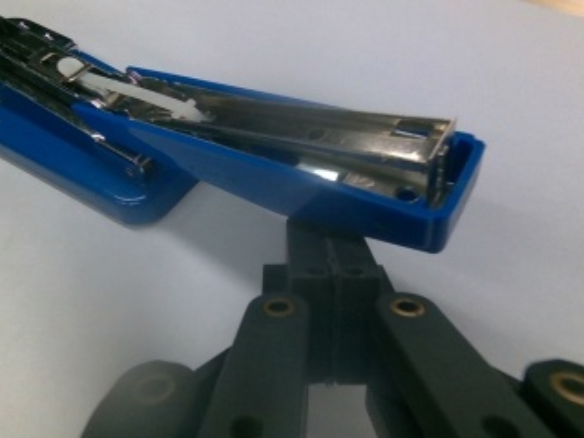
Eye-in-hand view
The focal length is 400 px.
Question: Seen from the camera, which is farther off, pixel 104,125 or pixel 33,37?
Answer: Pixel 33,37

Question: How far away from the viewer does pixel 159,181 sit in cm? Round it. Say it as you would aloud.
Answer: Thirteen centimetres

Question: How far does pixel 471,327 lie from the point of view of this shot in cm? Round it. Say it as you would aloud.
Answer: Eleven centimetres

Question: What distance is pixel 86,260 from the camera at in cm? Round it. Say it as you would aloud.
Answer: Twelve centimetres

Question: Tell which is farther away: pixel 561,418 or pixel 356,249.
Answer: Pixel 356,249

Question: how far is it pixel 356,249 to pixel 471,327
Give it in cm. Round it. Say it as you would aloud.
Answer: Five centimetres

